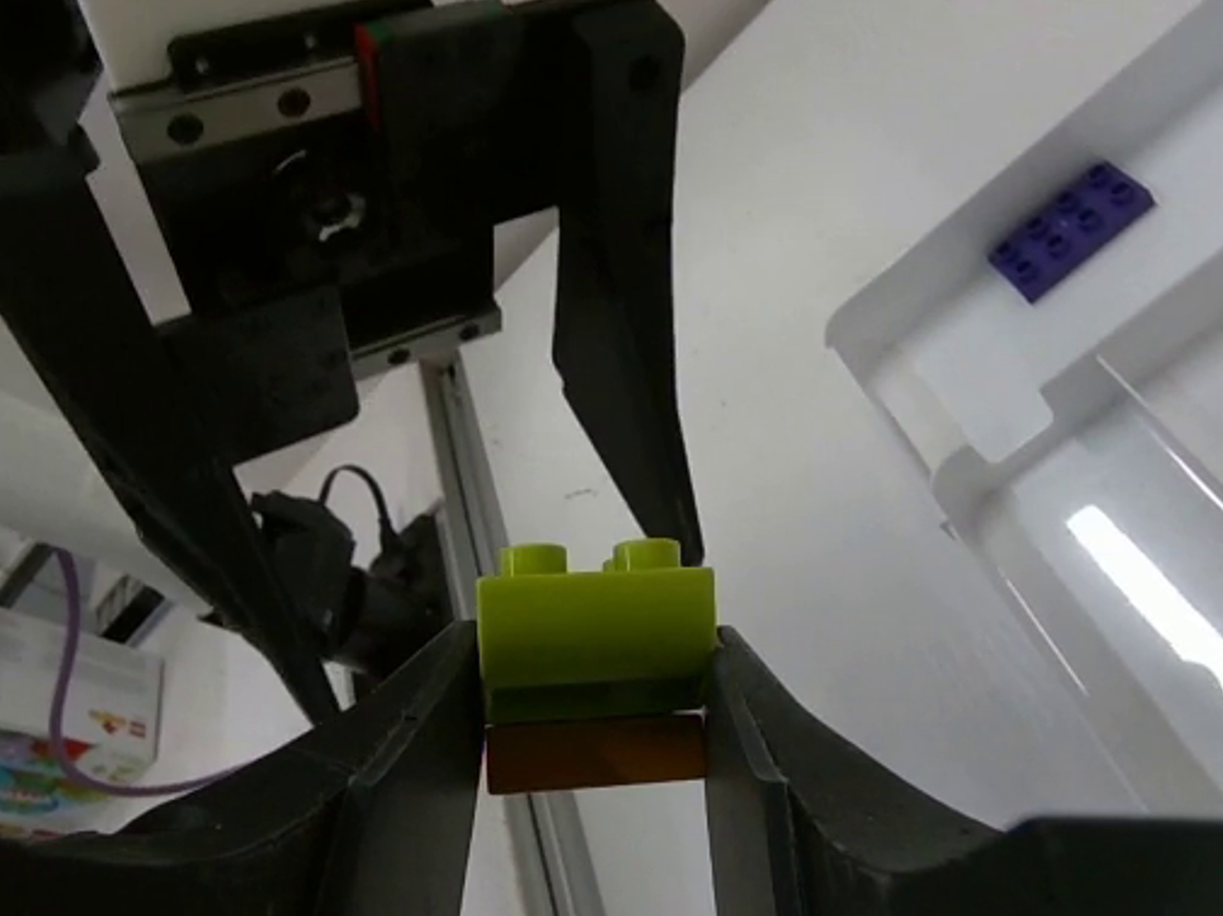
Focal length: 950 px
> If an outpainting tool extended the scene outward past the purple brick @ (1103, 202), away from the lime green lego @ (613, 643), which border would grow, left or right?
right
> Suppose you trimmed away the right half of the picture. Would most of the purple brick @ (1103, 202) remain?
no
